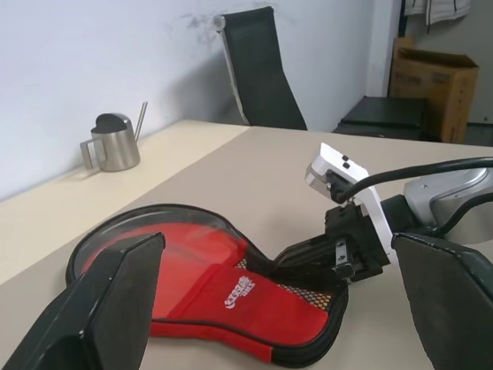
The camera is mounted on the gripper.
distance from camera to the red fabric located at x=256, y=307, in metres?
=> Depth: 0.309 m.
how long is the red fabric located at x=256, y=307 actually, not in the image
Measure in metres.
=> 0.131 m, roughly.
